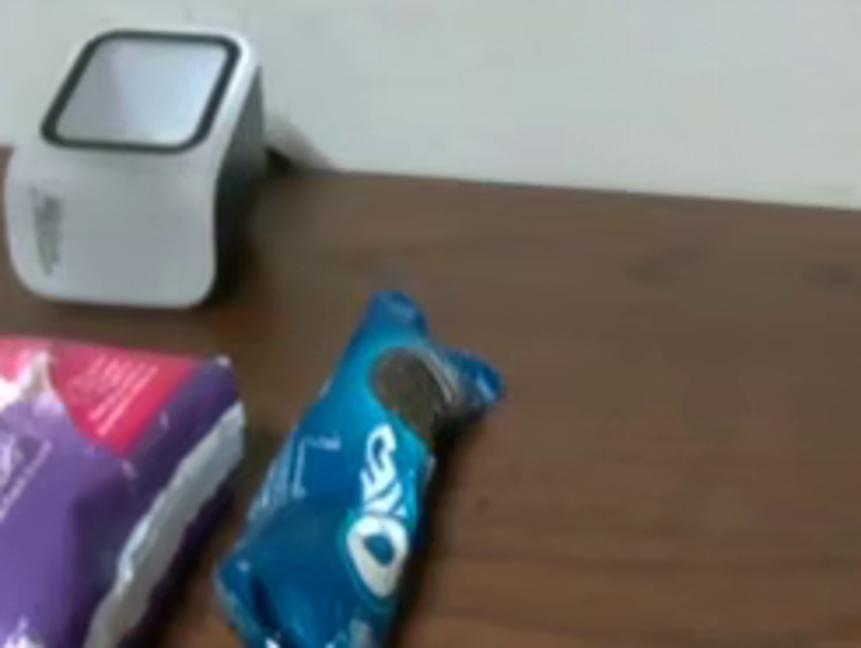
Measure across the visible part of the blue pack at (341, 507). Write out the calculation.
Physical size ≈ 5.0 cm
Opposite edges: (267, 478), (417, 537)
Apparent size = √((417 − 267)² + (537 − 478)²) = 161 px
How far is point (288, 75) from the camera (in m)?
0.588
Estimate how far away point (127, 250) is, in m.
0.464
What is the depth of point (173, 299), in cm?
47.8
